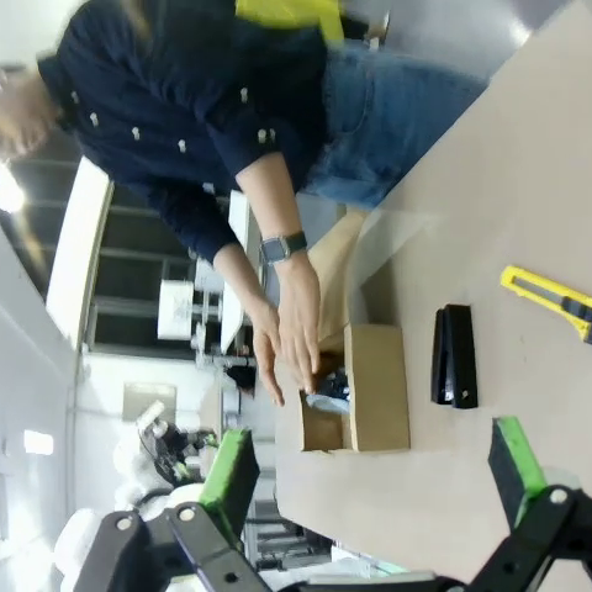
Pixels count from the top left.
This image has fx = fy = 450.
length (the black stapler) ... 11.7 centimeters
